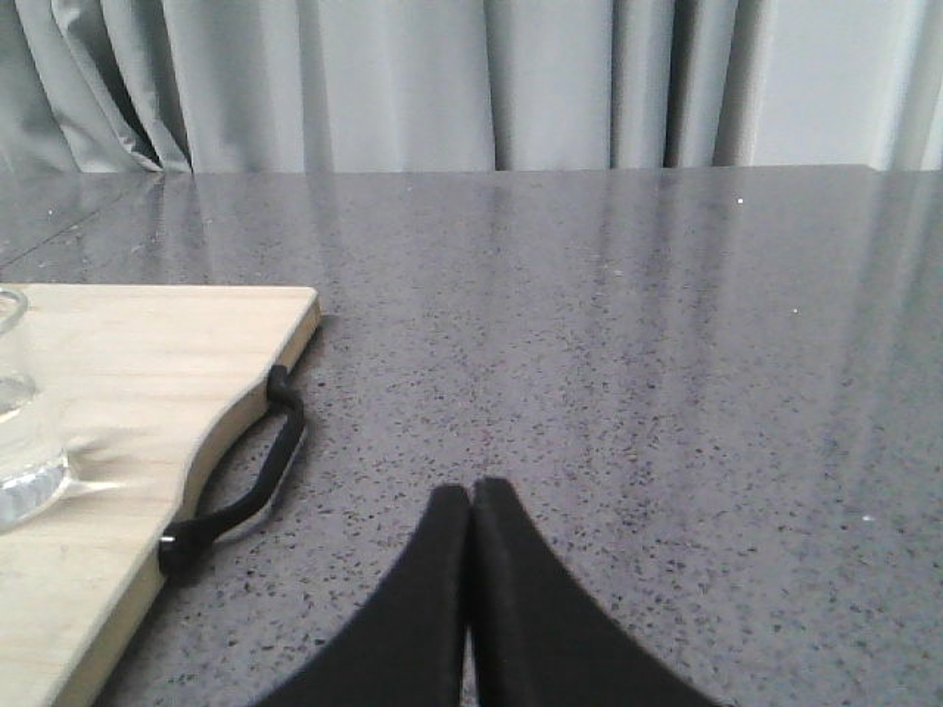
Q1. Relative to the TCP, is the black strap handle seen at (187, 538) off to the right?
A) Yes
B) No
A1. B) No

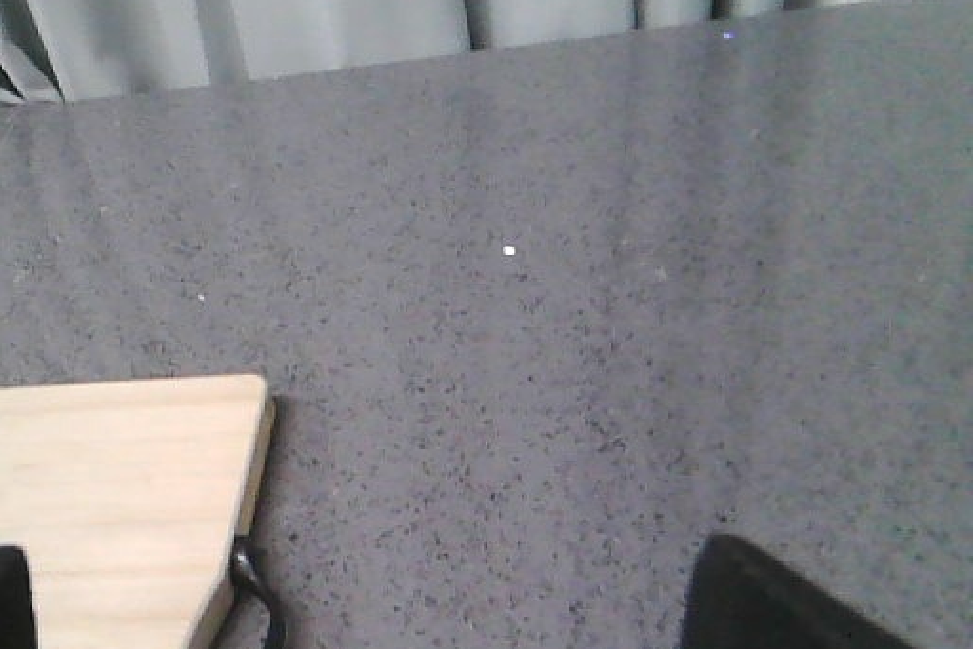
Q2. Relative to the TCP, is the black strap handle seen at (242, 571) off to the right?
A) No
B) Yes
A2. A) No

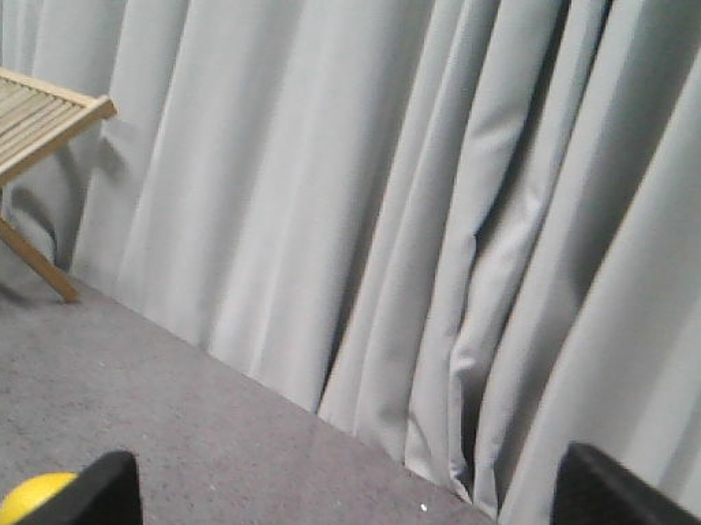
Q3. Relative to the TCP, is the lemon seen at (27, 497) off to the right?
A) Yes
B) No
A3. B) No

